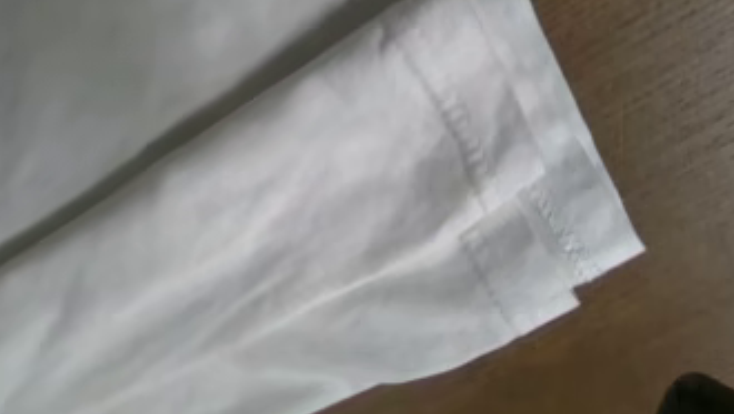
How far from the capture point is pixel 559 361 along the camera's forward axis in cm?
24.1

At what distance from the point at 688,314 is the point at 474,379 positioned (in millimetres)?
69

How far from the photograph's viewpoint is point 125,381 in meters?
0.25

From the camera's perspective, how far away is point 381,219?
0.709 ft

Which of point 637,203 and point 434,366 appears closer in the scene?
point 637,203

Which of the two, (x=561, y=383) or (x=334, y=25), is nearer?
(x=334, y=25)

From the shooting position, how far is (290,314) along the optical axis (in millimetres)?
230

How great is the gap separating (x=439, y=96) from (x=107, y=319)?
0.428 ft

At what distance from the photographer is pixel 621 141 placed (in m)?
0.21

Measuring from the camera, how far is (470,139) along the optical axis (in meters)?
0.20

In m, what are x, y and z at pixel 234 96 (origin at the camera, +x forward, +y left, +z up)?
(0.206, 0.039, 0.032)

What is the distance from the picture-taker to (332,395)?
9.77 inches

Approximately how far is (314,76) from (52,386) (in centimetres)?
14.7

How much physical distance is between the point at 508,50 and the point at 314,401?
0.13m

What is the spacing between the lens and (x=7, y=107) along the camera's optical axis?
20.8 centimetres

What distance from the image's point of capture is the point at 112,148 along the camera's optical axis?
0.21m

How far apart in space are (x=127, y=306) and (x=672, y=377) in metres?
0.18

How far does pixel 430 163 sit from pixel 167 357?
0.11 m

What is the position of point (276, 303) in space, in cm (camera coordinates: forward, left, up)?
(22.9, 2.9, -3.0)

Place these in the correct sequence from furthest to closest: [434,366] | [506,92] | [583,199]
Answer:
[434,366], [583,199], [506,92]

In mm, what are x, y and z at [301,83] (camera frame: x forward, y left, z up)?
(198, 18, 34)

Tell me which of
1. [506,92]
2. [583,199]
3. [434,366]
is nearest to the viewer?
[506,92]

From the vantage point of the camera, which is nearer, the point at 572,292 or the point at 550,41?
the point at 550,41
